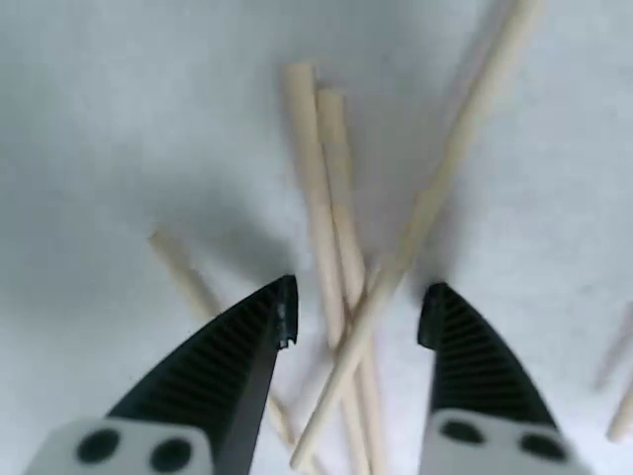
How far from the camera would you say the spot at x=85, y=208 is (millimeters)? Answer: Roughly 110 millimeters.
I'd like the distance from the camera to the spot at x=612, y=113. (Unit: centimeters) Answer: Roughly 9.7 centimeters.
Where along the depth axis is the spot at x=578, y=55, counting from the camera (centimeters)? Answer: Roughly 9.2 centimeters.
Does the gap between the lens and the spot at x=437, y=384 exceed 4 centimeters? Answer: Yes.
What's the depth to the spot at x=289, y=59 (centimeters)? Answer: Roughly 9.3 centimeters.
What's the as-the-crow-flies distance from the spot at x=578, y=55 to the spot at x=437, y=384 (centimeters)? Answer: Roughly 7.3 centimeters.
